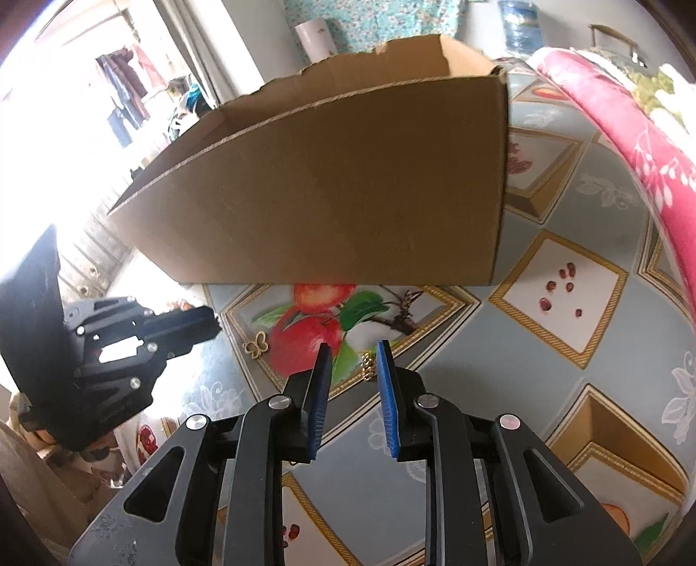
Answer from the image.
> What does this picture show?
A black gripper reaches toward small gold-coloured trinkets on a table covered with a fruit-patterned cloth, with an open cardboard box behind them and another black gripper at the left.
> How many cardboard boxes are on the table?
There is one cardboard box on the table.
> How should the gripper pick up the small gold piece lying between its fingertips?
It should close slowly and grip the piece lightly, since it is small and could slip or bend.
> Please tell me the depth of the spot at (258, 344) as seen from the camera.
Looks like 165 mm.
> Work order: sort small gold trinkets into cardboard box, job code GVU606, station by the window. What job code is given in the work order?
The job code is GVU606.
